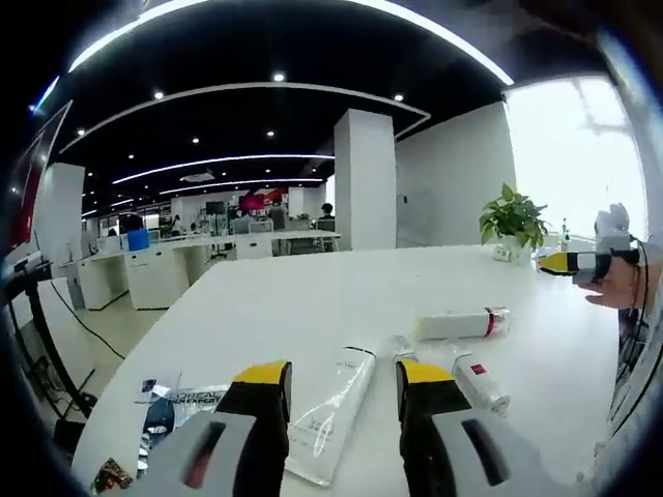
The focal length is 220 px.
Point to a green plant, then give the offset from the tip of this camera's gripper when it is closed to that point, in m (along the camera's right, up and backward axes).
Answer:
[511,220], offset (0.782, 0.241, -0.644)

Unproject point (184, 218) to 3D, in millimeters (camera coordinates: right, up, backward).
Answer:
(-4050, 1103, -4536)

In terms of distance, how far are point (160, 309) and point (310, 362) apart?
262.8cm

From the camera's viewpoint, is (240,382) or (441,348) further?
(441,348)

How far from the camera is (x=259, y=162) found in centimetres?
450.4

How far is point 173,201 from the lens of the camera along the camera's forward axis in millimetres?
4424

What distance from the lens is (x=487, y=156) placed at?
1.851 meters

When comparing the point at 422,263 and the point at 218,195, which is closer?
the point at 422,263

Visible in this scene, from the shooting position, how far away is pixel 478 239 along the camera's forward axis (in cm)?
216.1

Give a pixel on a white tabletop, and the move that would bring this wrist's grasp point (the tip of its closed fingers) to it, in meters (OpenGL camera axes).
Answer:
(311, 300), offset (-0.064, -0.036, -0.351)

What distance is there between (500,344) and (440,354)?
0.107 meters

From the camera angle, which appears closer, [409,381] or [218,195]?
[409,381]

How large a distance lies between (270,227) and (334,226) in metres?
1.042

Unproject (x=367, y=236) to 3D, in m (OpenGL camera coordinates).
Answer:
(0.333, 0.320, -2.791)

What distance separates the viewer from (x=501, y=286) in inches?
19.61

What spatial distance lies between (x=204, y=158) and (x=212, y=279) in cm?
448.5

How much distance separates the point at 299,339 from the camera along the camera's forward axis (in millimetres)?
315

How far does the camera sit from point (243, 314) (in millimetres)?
395

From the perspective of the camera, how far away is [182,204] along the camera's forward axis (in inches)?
177.79
